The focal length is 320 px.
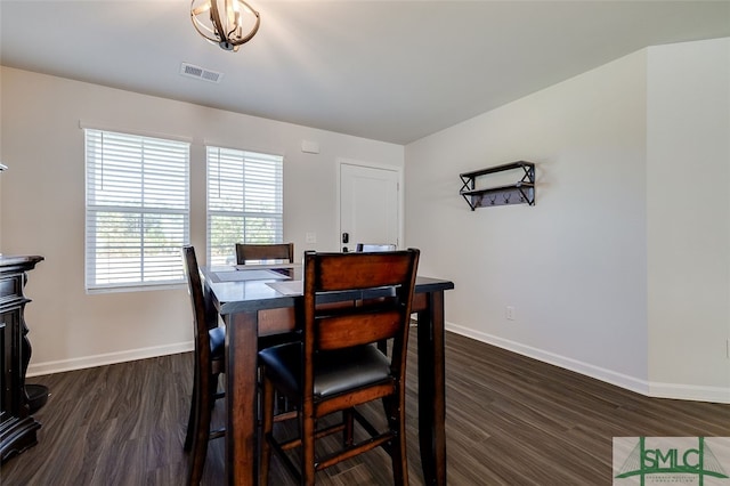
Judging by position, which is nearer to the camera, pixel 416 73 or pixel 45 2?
pixel 45 2

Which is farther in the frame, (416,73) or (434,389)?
(416,73)

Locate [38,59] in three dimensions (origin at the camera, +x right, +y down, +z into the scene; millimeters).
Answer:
(-2402, -1346, 2383)

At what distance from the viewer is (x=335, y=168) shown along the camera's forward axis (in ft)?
13.1

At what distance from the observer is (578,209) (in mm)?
2656

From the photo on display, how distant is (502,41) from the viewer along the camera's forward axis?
219cm

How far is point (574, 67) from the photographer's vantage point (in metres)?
2.54

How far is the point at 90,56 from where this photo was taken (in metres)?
2.34

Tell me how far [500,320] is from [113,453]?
309 cm

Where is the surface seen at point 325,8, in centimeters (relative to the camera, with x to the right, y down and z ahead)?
(-23, -135, 187)

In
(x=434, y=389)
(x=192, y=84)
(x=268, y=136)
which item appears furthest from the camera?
(x=268, y=136)

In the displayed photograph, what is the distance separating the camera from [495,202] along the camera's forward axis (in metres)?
3.29

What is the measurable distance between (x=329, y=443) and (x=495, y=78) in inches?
115

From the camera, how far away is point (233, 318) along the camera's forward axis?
3.35 ft

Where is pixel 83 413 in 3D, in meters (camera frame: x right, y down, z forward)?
(-1.73, 1.05, 2.00)

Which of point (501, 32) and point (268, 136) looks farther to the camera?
point (268, 136)

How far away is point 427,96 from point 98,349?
144 inches

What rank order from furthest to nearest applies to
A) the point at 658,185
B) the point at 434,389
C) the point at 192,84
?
the point at 192,84, the point at 658,185, the point at 434,389

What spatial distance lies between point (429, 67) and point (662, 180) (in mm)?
1839

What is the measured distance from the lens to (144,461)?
156 centimetres

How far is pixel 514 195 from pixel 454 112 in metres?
1.09

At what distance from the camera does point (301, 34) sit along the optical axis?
2.11 meters

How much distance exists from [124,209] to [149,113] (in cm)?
90
